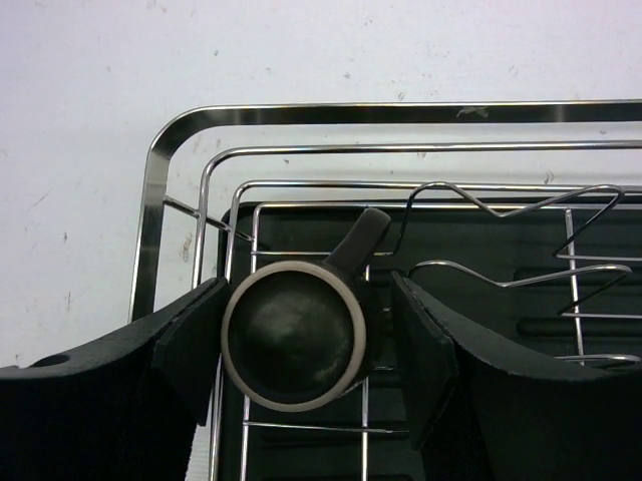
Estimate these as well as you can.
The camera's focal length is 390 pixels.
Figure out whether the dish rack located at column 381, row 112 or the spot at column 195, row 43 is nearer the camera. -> dish rack located at column 381, row 112
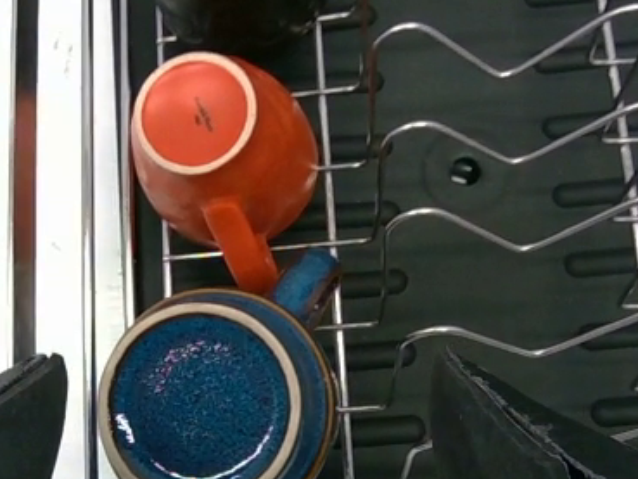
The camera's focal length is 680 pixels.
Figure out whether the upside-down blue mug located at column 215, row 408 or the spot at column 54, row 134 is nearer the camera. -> upside-down blue mug located at column 215, row 408
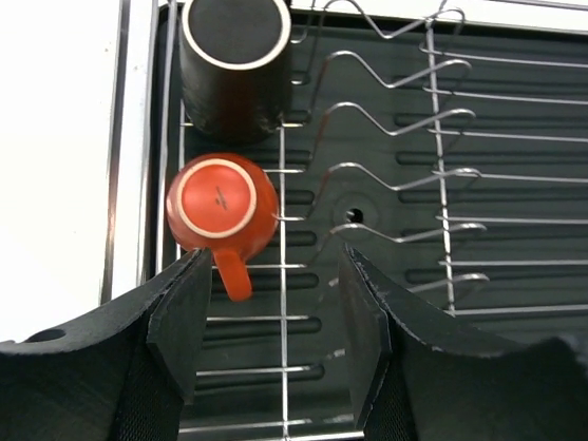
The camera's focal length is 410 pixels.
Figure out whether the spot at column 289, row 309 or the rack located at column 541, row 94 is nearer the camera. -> spot at column 289, row 309
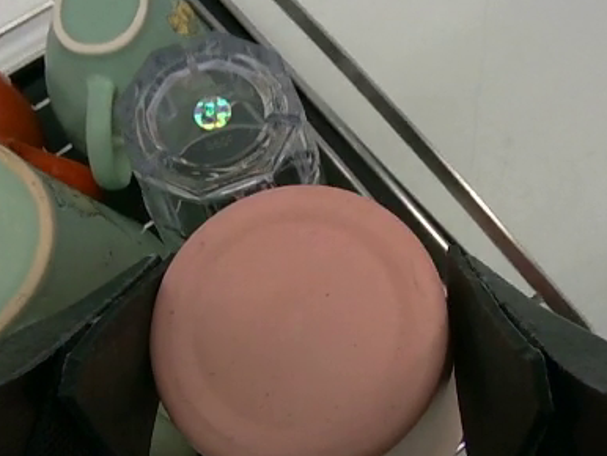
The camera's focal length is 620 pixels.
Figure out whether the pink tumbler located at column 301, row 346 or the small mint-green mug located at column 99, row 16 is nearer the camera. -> pink tumbler
